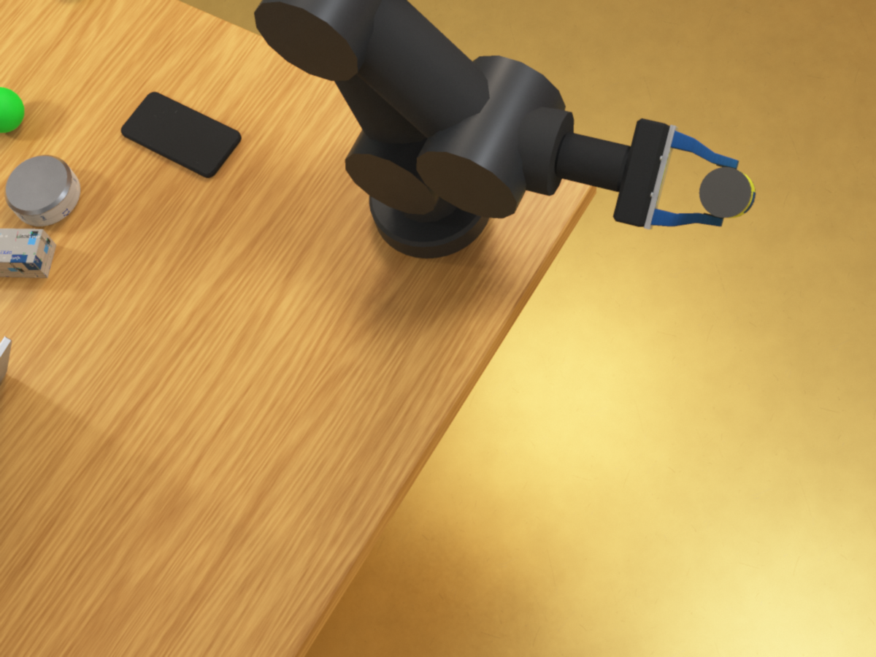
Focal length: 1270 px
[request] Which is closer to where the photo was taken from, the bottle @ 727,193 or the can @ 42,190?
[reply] the bottle
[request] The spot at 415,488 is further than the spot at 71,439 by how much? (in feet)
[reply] 2.4 feet
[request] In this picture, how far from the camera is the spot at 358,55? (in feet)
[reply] 3.7 feet
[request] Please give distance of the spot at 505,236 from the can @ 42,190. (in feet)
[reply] 1.8 feet
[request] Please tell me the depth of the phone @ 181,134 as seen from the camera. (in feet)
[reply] 5.1 feet
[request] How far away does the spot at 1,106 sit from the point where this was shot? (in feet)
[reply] 5.1 feet
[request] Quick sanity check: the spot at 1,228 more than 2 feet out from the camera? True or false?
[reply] true
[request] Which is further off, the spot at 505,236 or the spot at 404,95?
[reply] the spot at 505,236
